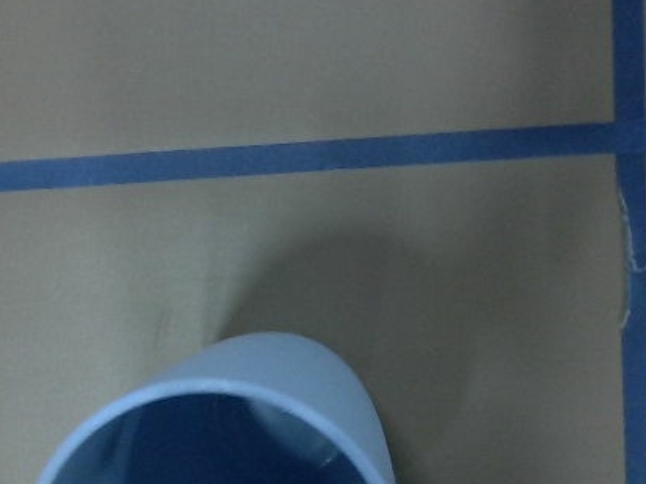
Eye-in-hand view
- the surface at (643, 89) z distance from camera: 226 mm
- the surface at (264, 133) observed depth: 237 mm
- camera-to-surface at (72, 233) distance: 244 mm
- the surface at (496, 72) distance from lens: 230 mm
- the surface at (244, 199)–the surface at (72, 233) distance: 59 mm
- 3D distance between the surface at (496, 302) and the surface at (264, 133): 94 mm
